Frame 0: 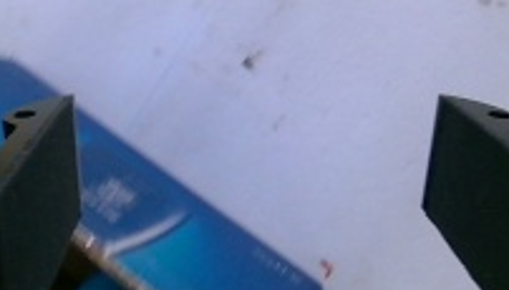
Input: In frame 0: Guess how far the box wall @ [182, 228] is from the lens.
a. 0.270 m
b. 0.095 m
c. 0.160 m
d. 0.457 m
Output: a. 0.270 m
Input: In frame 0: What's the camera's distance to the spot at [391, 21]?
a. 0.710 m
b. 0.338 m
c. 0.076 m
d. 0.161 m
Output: b. 0.338 m
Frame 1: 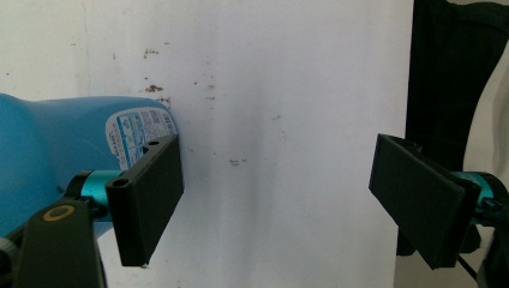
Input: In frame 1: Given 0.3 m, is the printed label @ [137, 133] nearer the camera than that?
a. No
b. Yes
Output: b. Yes
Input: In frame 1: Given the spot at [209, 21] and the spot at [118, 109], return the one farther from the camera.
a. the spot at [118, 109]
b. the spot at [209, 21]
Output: b. the spot at [209, 21]
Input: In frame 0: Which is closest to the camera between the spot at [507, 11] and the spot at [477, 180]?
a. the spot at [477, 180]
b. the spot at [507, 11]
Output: a. the spot at [477, 180]
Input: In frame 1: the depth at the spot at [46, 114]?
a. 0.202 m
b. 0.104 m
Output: b. 0.104 m
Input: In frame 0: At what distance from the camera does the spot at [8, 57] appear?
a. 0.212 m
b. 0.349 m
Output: b. 0.349 m
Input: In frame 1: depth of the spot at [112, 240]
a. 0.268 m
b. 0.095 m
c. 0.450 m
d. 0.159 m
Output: a. 0.268 m
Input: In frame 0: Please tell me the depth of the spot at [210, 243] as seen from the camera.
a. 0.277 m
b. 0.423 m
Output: a. 0.277 m
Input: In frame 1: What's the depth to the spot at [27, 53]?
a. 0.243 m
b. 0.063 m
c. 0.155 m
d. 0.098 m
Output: a. 0.243 m
